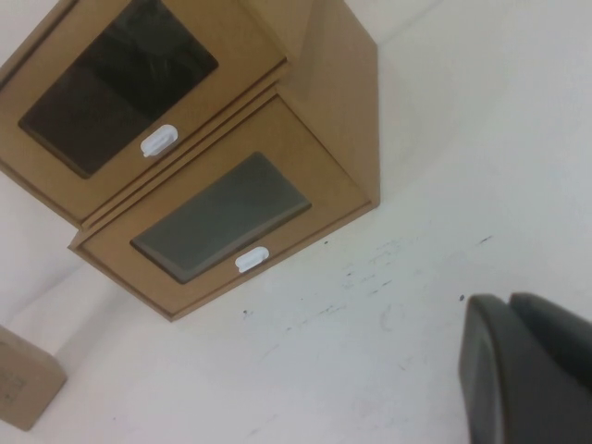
The surface at (187, 416) — depth?
1: 1789 millimeters
2: 496 millimeters
3: 3398 millimeters
4: 942 millimeters
2: 496 millimeters

How far do you reckon the surface at (187, 416) is from the surface at (292, 103)?
1: 500 millimeters
2: 164 millimeters
3: 874 millimeters
4: 286 millimeters
4: 286 millimeters

Farther one, the surface at (42, 304) or the surface at (474, 85)?
1: the surface at (42, 304)
2: the surface at (474, 85)
1: the surface at (42, 304)

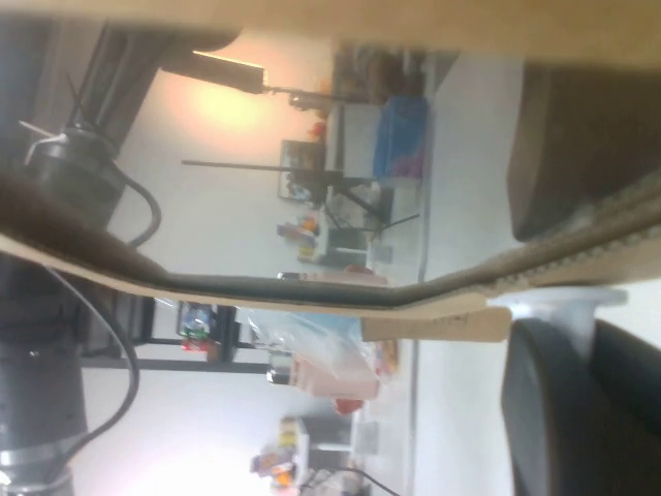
The surface at (408, 423) — depth?
1: 469 millimeters
2: 991 millimeters
2: 991 millimeters

How far do you reckon the surface at (324, 395) is from the surface at (583, 323)?
1: 1242 millimeters
2: 2555 millimeters
1: 1242 millimeters

Farther one, the surface at (266, 329) or the surface at (568, 357)?
1: the surface at (568, 357)
2: the surface at (266, 329)
2: the surface at (266, 329)

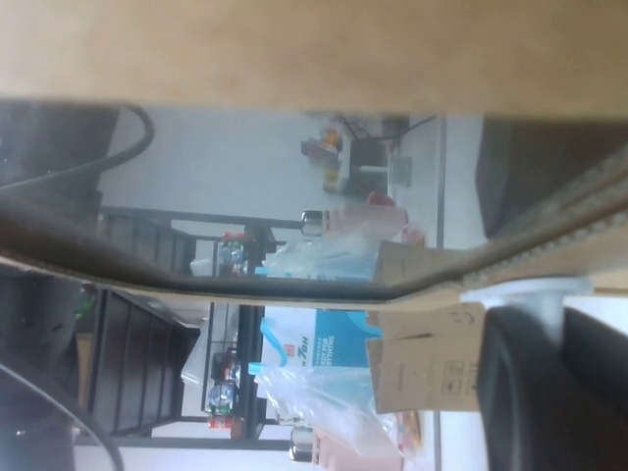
The surface at (462, 377) — depth?
1: 1135 millimeters
2: 528 millimeters
3: 2437 millimeters
2: 528 millimeters

How far do you reckon the surface at (113, 350) is from the surface at (438, 414)?
1: 804 millimeters
2: 1718 millimeters
2: 1718 millimeters

Farther one, the surface at (448, 335) or the surface at (438, 414)?
1: the surface at (448, 335)
2: the surface at (438, 414)
2: the surface at (438, 414)

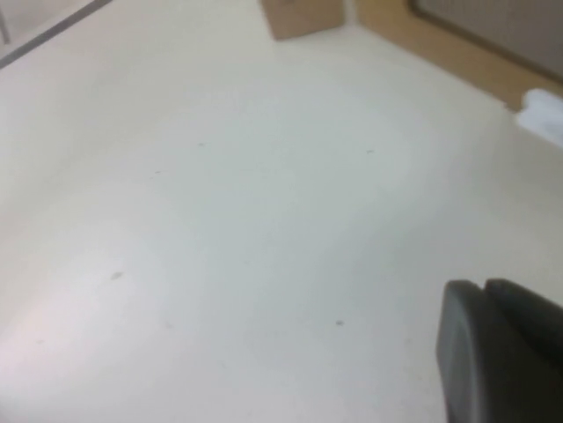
The surface at (261, 135) — depth?
1: 336 millimeters
2: 528 millimeters
2: 528 millimeters

How far do you reckon the surface at (139, 189) is from the surface at (38, 205)?
1: 197 millimeters
2: 119 millimeters
3: 328 millimeters
4: 546 millimeters
2: 119 millimeters

Farther one, the surface at (38, 205) or the surface at (509, 149)?
1: the surface at (509, 149)
2: the surface at (38, 205)
2: the surface at (38, 205)

